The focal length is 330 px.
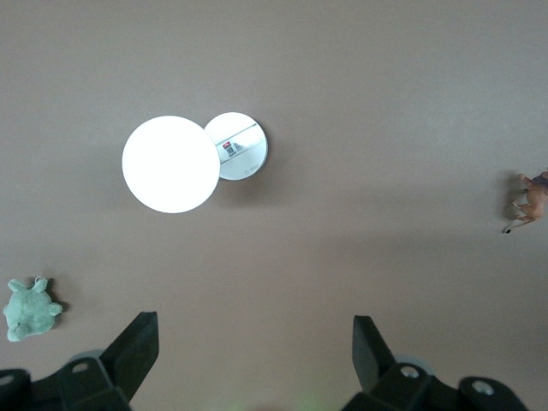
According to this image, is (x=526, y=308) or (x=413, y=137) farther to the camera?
(x=526, y=308)

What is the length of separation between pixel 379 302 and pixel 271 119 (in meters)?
0.413

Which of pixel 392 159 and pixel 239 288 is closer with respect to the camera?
pixel 392 159

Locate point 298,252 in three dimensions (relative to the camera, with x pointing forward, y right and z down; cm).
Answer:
(64.5, 4.2, 8.3)

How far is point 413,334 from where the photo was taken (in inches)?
26.11

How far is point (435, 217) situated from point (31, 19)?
0.822m

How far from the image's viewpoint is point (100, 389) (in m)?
0.091

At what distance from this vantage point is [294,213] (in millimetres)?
633

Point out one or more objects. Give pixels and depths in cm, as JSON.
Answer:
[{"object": "lion", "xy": [533, 203], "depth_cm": 57.2}]

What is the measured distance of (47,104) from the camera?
24.23 inches

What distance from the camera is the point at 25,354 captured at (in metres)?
0.701

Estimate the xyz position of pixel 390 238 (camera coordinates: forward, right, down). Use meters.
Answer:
(0.634, 0.217, 0.056)

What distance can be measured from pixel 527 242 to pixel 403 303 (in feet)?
0.848

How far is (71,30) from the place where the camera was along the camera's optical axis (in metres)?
0.593

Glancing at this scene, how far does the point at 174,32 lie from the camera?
1.929ft

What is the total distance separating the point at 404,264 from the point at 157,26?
2.077 ft

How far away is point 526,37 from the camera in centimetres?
57.0
